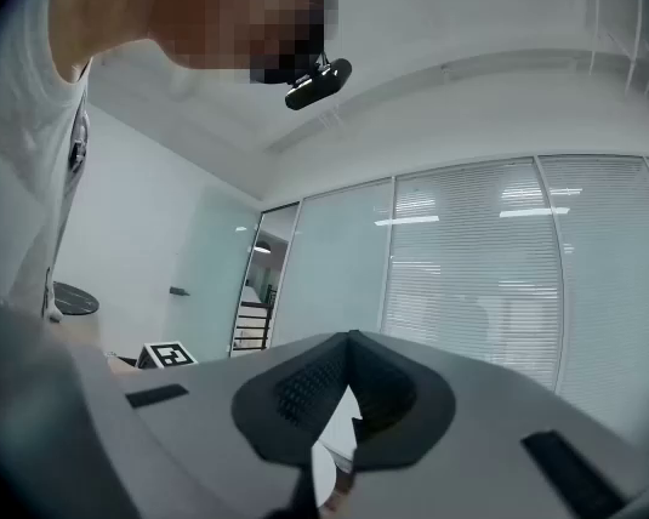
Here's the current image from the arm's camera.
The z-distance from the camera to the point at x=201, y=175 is 1933 mm.
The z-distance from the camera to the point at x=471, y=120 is 944 mm.
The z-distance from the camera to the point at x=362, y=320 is 1224 mm.
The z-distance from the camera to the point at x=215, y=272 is 2108 mm.
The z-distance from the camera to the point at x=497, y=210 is 806 mm.
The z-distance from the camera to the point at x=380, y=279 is 1213 mm.
